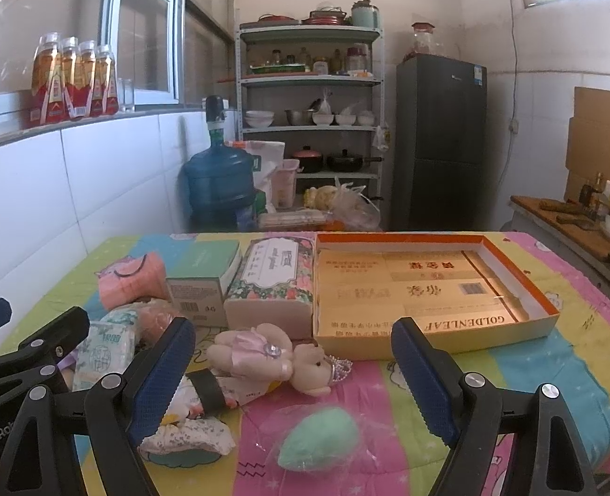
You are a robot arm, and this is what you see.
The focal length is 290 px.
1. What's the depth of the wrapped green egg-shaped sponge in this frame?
Close to 6.2 inches.
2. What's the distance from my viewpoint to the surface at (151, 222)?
Around 30.2 inches.
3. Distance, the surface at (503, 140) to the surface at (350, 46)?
About 53.5 inches.
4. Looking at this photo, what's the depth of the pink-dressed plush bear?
It's 8.8 inches away.
